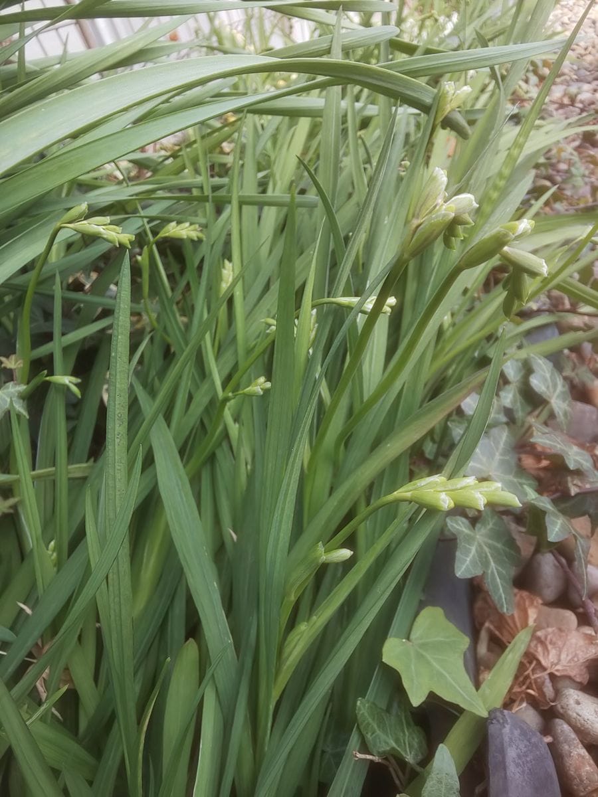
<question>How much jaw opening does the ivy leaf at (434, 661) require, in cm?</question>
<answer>4.4 centimetres</answer>
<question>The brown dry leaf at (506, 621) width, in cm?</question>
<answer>4.4 centimetres</answer>
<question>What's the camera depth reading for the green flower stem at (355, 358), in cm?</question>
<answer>31.9 centimetres</answer>
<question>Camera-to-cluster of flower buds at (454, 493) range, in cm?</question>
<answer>28.2 centimetres</answer>
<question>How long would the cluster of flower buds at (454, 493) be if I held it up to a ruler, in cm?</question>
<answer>5.6 centimetres</answer>
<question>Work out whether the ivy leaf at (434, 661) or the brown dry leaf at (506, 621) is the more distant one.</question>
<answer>the brown dry leaf</answer>
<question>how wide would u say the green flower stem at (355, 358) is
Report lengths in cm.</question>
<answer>0.4 centimetres</answer>
